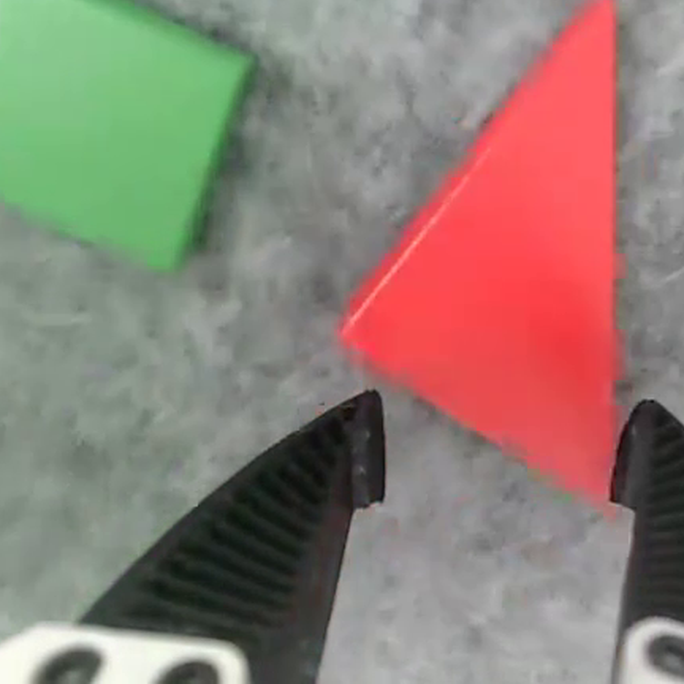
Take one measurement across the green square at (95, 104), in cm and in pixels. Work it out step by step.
Actual size ≈ 3.7 cm
Opposite edges: (48, 223), (134, 7)
Size in the image = √((134 - 48)² + (223 - 7)²) = 232 px
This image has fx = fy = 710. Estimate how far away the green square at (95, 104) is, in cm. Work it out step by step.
Depth = focal length · actual size / size in the image = 710 · 3.7 / 232 = 11.3 cm
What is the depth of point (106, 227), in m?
0.116
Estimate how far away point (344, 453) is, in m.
0.112
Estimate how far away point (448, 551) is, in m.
0.162
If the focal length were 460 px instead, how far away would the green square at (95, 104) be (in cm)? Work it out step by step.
Depth = focal length · actual size / size in the image = 460 · 3.7 / 232 = 7.3 cm
